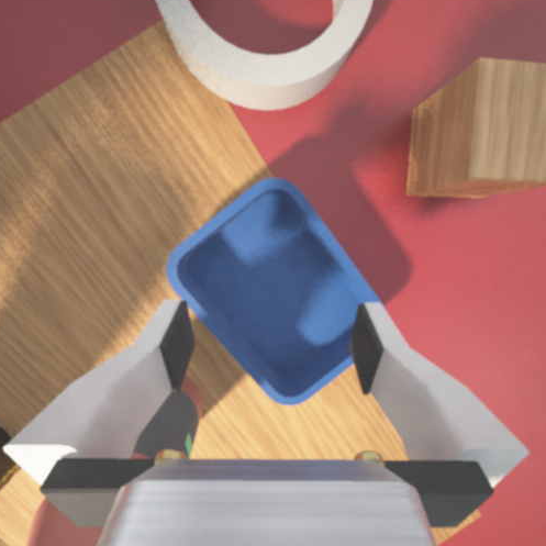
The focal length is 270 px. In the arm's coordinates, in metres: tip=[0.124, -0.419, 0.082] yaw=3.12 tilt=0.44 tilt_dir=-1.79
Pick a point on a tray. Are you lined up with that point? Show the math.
Tray: at (274, 290)
Going straight down, the gripper lands at: (265, 295)
Error right in the image ≈ 0.005 m
Error up in the image ≈ 0.002 m
Image right, in the arm's axes = (cos(yaw), sin(yaw)) = (cos(3.12), sin(3.12)) = (-1.000, 0.022)
Image up, in the arm's axes = (-sin(yaw), cos(yaw)) = (-0.022, -1.000)
Move = error right × image right + error up × image up = 0.005 × (-1.000, 0.022) + 0.002 × (-0.022, -1.000) = (-0.005, -0.002) m
New position = tip + move = (0.124, -0.419) + (-0.005, -0.002) = (0.119, -0.421) m
Length of the move = √((-0.005)² + (-0.002)²) = 0.005 m
Lined up (within 0.02 m)? 0.005 < 0.02, so yes
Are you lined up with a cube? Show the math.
Cube: at (494, 130)
Going straight down, the gripper lands at: (265, 295)
Error right in the image ≈ 0.093 m
Error up in the image ≈ 0.080 m
Image right, in the arm's axes = (cos(yaw), sin(yaw)) = (cos(3.12), sin(3.12)) = (-1.000, 0.022)
Image up, in the arm's axes = (-sin(yaw), cos(yaw)) = (-0.022, -1.000)
Move = error right × image right + error up × image up = 0.093 × (-1.000, 0.022) + 0.080 × (-0.022, -1.000) = (-0.095, -0.078) m
New position = tip + move = (0.124, -0.419) + (-0.095, -0.078) = (0.029, -0.497) m
Length of the move = √((-0.095)² + (-0.078)²) = 0.123 m
Lined up (within 0.02 m)? 0.123 ≥ 0.02, so no
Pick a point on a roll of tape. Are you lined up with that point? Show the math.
Roll of tape: at (259, 71)
Going straight down, the gripper lands at: (265, 295)
Error right in the image ≈ -0.005 m
Error up in the image ≈ 0.108 m
Image right, in the arm's axes = (cos(yaw), sin(yaw)) = (cos(3.12), sin(3.12)) = (-1.000, 0.022)
Image up, in the arm's axes = (-sin(yaw), cos(yaw)) = (-0.022, -1.000)
Move = error right × image right + error up × image up = -0.005 × (-1.000, 0.022) + 0.108 × (-0.022, -1.000) = (0.003, -0.108) m
New position = tip + move = (0.124, -0.419) + (0.003, -0.108) = (0.127, -0.527) m
Length of the move = √(0.003² + (-0.108)²) = 0.108 m
Lined up (within 0.02 m)? 0.108 ≥ 0.02, so no
